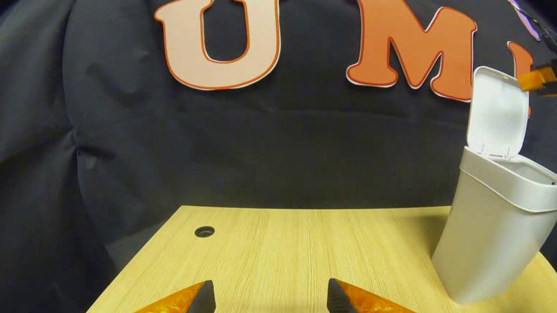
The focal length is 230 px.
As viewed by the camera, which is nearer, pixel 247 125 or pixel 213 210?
pixel 247 125

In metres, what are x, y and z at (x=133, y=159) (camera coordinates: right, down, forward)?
(-0.387, -0.006, 0.532)

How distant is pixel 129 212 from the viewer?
0.547 meters

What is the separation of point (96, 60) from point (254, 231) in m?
0.654

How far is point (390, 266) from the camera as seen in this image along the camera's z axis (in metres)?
0.388

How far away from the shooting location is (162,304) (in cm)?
9.1

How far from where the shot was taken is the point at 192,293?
0.110m

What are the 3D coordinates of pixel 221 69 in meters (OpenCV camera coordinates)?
(-0.120, -0.216, 0.457)

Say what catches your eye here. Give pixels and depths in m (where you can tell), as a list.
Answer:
- white desktop bin (496, 240)
- bare wooden table (298, 261): 0.431 m

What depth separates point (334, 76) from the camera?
45.8cm

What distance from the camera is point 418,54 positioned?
0.404 m

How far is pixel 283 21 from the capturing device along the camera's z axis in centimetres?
40.7

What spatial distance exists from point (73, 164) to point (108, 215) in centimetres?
19.7

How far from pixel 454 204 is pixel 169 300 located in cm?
46.8

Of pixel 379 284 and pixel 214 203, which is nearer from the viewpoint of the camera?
pixel 379 284

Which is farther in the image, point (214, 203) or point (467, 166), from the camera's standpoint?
point (214, 203)

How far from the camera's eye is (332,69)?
45.1cm

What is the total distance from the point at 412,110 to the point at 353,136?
168 mm
